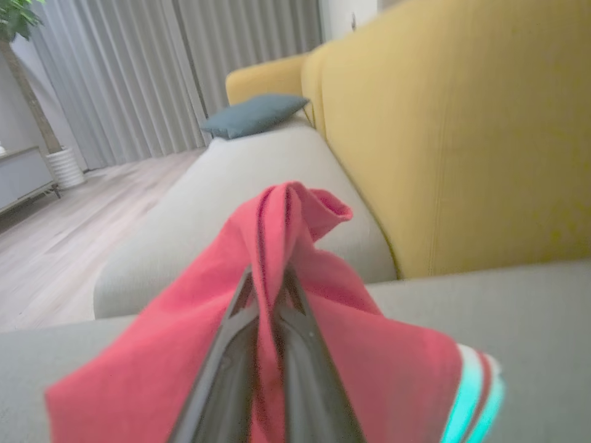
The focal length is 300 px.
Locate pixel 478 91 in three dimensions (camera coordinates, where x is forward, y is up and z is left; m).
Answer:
(0.352, 0.139, -0.195)

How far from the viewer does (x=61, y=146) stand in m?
2.98

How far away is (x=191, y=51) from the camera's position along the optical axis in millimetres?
3187

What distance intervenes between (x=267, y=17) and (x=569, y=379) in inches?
143.13

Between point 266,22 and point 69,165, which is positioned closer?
point 69,165

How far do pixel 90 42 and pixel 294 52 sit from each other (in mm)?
2131

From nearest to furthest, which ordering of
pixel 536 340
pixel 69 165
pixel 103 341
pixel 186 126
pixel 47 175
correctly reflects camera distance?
1. pixel 536 340
2. pixel 103 341
3. pixel 47 175
4. pixel 69 165
5. pixel 186 126

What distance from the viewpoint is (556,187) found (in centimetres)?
39.0

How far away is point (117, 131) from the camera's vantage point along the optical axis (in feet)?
11.29

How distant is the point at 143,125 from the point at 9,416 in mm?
3763

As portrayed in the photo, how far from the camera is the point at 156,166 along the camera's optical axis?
3050 millimetres

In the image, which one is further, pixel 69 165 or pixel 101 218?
pixel 69 165

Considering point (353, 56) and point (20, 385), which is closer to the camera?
point (20, 385)

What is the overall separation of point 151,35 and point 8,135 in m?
1.69

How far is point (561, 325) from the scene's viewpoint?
260 millimetres

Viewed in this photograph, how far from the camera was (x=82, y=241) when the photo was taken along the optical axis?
158.1 centimetres

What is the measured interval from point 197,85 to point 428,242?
3.47m

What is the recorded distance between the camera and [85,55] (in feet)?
10.18

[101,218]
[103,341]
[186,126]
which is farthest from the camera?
[186,126]

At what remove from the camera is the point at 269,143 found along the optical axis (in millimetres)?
1199

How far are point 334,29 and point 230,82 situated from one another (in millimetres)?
919

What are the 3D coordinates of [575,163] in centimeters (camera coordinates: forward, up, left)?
(37.9, 6.7, -32.5)

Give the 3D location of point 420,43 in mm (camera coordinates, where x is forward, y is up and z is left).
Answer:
(393, 213, -150)
